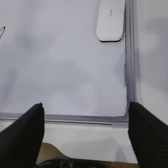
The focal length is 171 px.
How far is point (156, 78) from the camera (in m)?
0.36
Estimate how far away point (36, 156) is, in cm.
11.0
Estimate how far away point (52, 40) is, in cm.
46.2
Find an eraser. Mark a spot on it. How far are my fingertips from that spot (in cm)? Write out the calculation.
Where the fingertips would meet: pixel (85, 113), depth: about 12.1 cm
Eraser: pixel (111, 20), depth: about 40.2 cm
Forward = object depth - fingertip depth = 40.2 - 12.1 = 28.1 cm
Right of the fingertips: about 5.8 cm
Down from the fingertips: about -16.0 cm
Straight-line distance = sqrt(forward^2 + right^2 + down^2) = sqrt(28.1^2 + 5.8^2 + (-16.0)^2) = 32.9 cm
